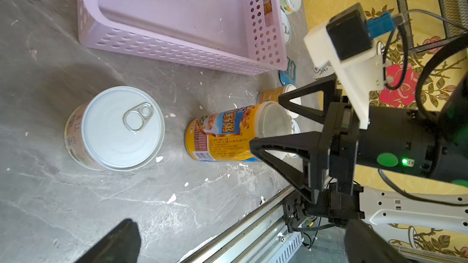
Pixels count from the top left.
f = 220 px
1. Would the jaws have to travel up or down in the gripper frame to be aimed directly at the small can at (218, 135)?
down
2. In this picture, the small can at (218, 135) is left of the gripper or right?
left
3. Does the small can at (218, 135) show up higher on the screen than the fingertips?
yes
